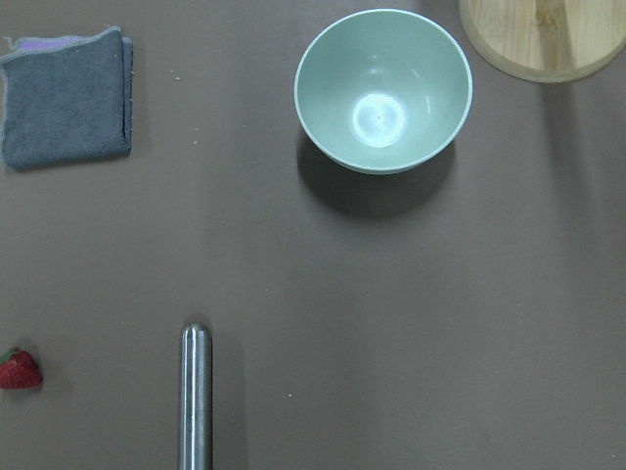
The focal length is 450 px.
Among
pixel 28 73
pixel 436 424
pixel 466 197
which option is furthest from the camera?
pixel 28 73

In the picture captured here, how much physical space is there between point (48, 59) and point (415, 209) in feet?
1.215

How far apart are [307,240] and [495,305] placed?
0.159 m

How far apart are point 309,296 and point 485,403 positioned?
0.157 meters

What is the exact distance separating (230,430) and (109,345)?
12.5 cm

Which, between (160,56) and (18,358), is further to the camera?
(160,56)

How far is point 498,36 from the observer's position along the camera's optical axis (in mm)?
390

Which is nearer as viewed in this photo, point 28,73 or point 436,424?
point 436,424

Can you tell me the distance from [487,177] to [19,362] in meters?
0.409

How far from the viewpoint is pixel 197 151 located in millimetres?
407

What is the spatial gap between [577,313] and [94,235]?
0.406 metres

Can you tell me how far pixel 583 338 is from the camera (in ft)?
1.130

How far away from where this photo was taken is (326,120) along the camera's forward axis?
14.88 inches

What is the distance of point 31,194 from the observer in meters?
0.414

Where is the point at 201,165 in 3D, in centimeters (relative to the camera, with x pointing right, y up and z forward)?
(-10.1, 6.0, 40.4)

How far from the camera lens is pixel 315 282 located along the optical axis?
37.3 centimetres

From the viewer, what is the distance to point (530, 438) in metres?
0.334

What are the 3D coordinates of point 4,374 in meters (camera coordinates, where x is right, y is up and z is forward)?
(-0.244, -0.111, 0.354)

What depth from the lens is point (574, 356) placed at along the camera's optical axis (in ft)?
1.124

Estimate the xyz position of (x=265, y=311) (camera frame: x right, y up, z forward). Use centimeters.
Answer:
(-4.0, -6.4, 37.2)

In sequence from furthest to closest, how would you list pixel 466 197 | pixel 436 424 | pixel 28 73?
pixel 28 73
pixel 466 197
pixel 436 424

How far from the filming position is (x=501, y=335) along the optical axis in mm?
351
